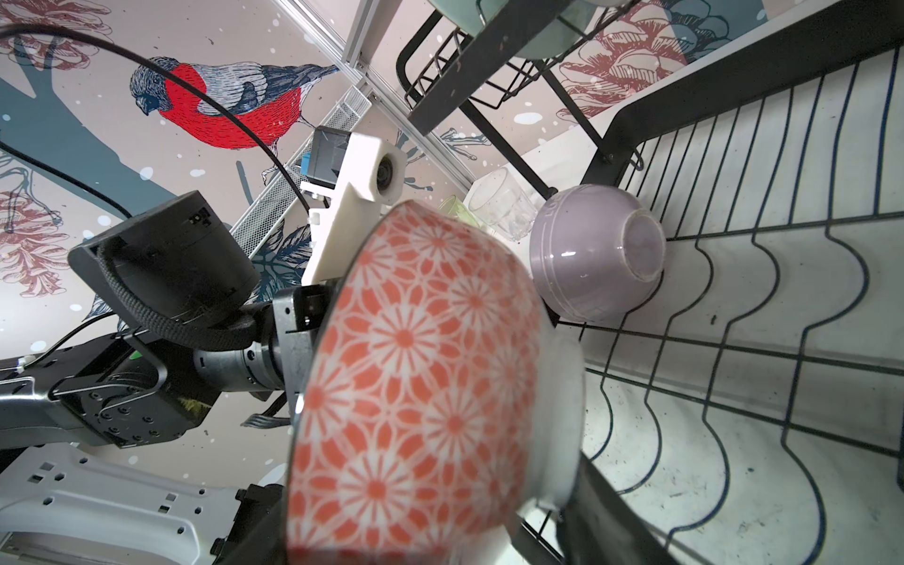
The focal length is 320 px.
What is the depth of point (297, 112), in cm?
72.1
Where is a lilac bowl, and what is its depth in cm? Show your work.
Position in the image: (598, 240)
Endpoints: (597, 185), (597, 321)
Span in pixels = 321 - 185 = 136 px
True span ≈ 10.3 cm
Depth = focal length * true span / span in pixels = 320 * 10.3 / 136 = 24.2 cm
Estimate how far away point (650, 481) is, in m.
0.212
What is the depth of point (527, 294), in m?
0.080
